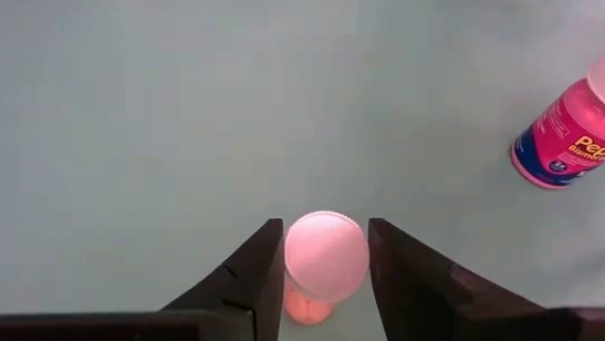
Input: I want to know how far the upright pink bottle at (325,258) is from pixel (244,125). Don't use digits.
Output: one hundred twelve millimetres
Input: I want to know how far pixel (302,110) is from pixel (511,59). Don't use digits.
Output: one hundred fifty-four millimetres
Input: I want to know how far pixel (469,61) is from pixel (178,128). Don't use digits.
Output: one hundred ninety millimetres
Input: I want to know how far pixel (293,246) is from pixel (469,44). Don't use digits.
Output: two hundred seventeen millimetres
Input: Please report the distance between the lens and the upright pink bottle at (325,258). Don't use digits.
Output: ninety-nine millimetres
Input: Compute the depth difference, pixel (511,59) minus pixel (178,128). Don't use digits.
Output: fifty-seven millimetres
Input: Give the depth of pixel (244,125) relative to the camera. Don't use digits.
Output: one hundred ninety-three millimetres
Input: the camera and pixel (469,44) less than 100 millimetres apart?
Output: no
